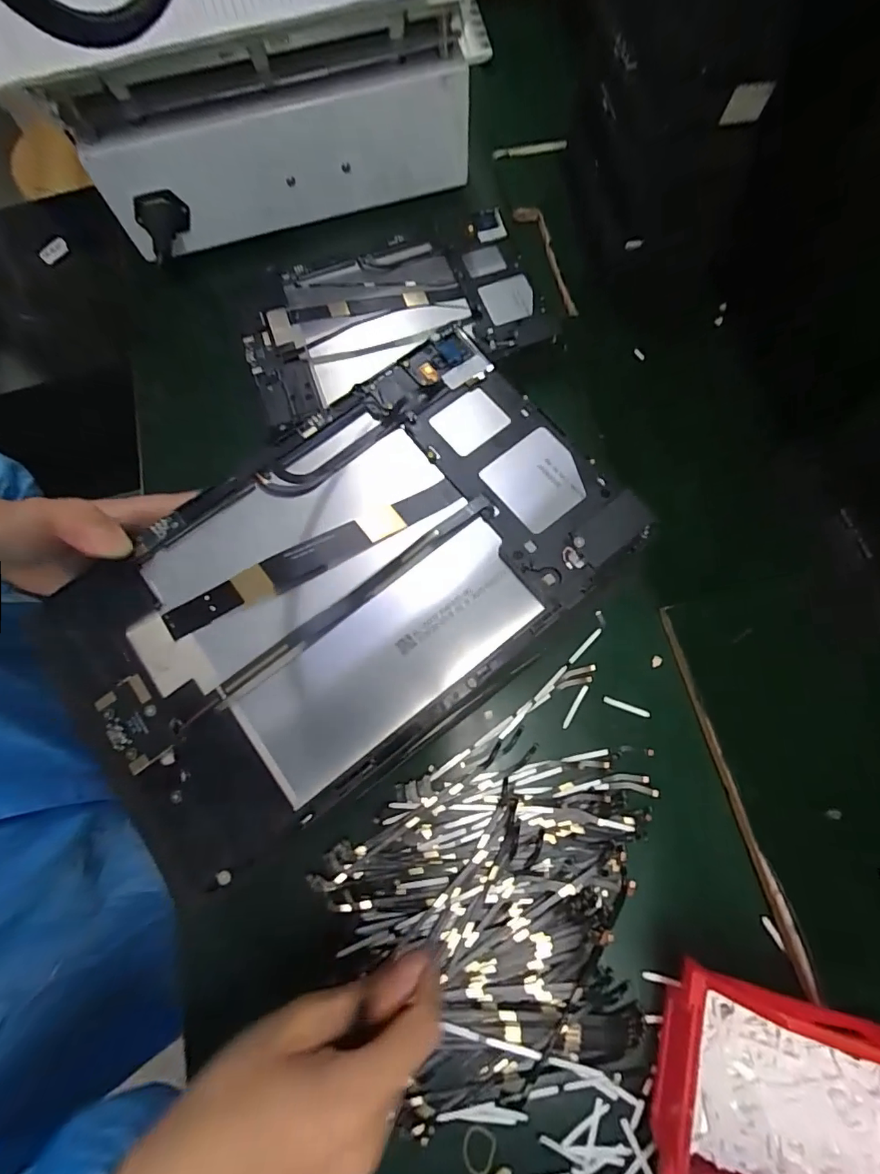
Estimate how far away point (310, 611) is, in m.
0.212
